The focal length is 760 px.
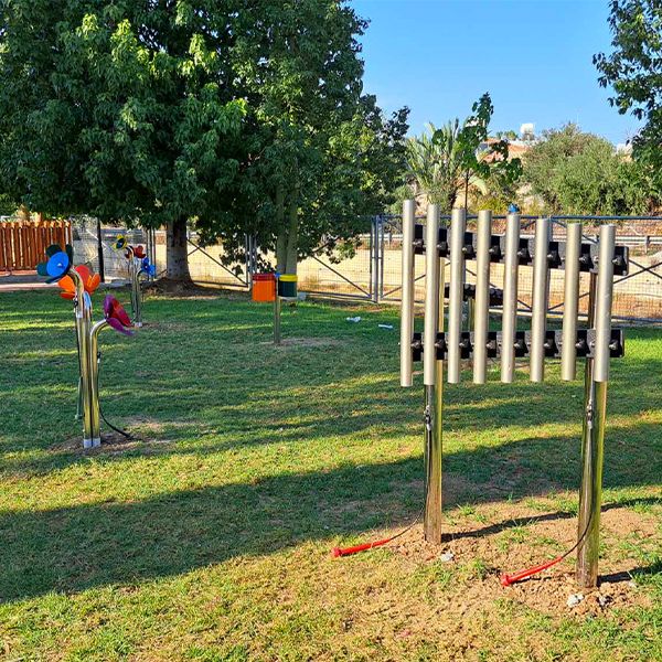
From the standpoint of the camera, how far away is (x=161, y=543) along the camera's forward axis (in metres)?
3.99

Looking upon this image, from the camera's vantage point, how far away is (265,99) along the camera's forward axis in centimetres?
1653

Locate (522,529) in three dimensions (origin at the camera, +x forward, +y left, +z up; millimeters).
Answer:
(4141, -1045, -1081)

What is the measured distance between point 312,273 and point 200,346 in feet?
43.3

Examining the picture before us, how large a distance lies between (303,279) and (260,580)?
1850 cm

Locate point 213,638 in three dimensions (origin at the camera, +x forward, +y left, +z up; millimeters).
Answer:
(3070, 476, -1244)

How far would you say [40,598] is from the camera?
135 inches

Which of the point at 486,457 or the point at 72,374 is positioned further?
the point at 72,374

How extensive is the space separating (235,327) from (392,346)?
10.3ft

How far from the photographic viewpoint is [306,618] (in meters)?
3.22

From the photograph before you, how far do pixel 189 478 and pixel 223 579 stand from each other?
58.5 inches

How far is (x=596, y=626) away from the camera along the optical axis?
3.14 m

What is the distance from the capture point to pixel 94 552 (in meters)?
3.89

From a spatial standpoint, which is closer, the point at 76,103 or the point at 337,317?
the point at 337,317

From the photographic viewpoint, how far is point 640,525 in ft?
13.7

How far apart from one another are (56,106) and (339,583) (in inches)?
580

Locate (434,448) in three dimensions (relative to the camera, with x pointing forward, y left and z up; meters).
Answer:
(3.85, -0.52, -0.60)

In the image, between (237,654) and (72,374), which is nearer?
(237,654)

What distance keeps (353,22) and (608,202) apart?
2340 cm

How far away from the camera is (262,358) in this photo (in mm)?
9352

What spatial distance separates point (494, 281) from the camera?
20016 millimetres

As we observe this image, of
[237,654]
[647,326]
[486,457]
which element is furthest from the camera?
[647,326]

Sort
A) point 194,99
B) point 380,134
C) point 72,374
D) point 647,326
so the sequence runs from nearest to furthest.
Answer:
1. point 72,374
2. point 647,326
3. point 194,99
4. point 380,134
